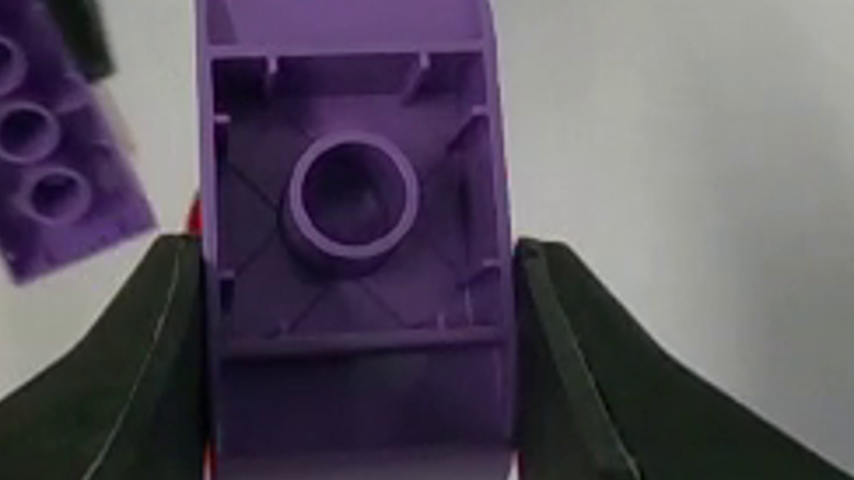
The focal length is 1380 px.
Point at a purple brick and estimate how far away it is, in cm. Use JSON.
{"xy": [351, 113], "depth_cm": 14.0}
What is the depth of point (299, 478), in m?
0.133
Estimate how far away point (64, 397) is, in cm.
10.0
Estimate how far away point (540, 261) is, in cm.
13.7
